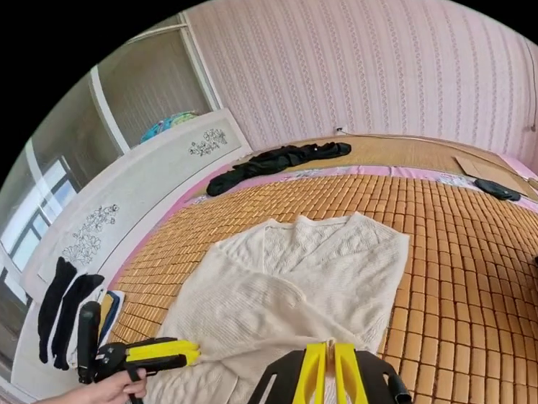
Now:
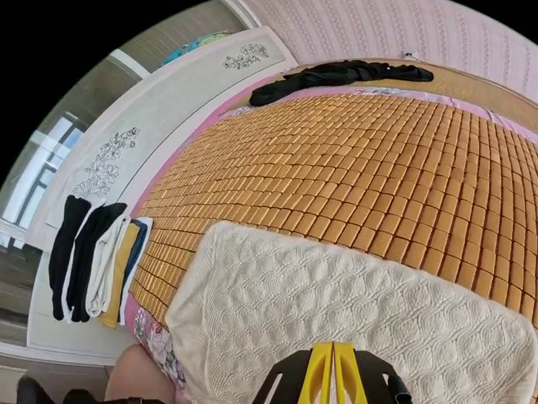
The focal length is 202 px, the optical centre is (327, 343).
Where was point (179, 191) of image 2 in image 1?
[146, 271]
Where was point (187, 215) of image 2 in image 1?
[150, 292]
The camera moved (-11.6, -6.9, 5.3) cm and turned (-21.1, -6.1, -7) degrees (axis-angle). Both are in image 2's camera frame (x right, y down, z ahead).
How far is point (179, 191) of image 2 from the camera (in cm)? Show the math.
Match in image 1: (146, 271)
Lens distortion: too large to triangulate
Depth ≈ 40.1 cm
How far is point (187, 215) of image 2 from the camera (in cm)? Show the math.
Match in image 1: (150, 292)
Lens distortion: too large to triangulate
Depth ≈ 35.0 cm
